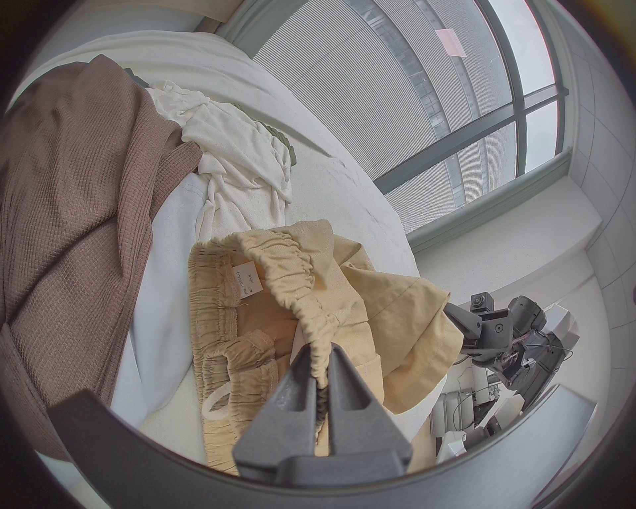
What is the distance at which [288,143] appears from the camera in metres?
0.295

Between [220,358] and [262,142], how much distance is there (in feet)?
0.810

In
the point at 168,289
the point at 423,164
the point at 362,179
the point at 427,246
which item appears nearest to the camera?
the point at 168,289

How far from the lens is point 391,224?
0.987m

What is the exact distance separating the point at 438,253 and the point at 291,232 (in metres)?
2.248

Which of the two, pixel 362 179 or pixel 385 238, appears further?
pixel 362 179

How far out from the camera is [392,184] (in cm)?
135.0

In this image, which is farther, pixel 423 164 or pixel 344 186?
pixel 423 164

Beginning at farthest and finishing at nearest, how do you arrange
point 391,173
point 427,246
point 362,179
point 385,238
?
point 427,246 → point 391,173 → point 362,179 → point 385,238

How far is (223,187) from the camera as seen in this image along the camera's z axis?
0.147 metres

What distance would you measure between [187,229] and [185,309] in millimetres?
65

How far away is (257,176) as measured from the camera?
0.178 m

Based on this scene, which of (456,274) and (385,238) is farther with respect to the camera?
(456,274)

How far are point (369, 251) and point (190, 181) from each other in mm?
442

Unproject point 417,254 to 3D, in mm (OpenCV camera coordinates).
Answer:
(1252, -9, 1976)

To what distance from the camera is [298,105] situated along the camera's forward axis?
2.095 feet

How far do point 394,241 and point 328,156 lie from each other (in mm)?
515

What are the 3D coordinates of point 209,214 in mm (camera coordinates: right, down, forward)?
(-96, -35, 133)

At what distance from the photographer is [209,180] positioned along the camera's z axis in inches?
5.69

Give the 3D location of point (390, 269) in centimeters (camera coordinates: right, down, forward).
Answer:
(25.4, 5.1, 57.3)

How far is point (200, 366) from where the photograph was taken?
9.7cm

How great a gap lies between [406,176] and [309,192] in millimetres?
1305

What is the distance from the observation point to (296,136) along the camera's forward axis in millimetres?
429
